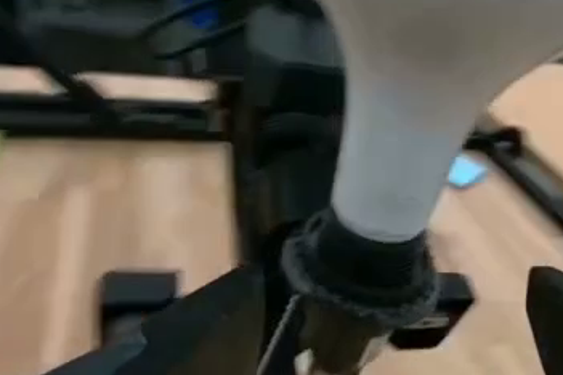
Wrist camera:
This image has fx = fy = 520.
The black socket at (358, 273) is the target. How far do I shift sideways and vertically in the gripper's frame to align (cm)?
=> To center the black socket at (358, 273) on the tool axis, the gripper moves 0.7 cm left and 3.1 cm down.
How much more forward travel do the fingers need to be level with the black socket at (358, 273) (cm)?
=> It's 5.6 cm.
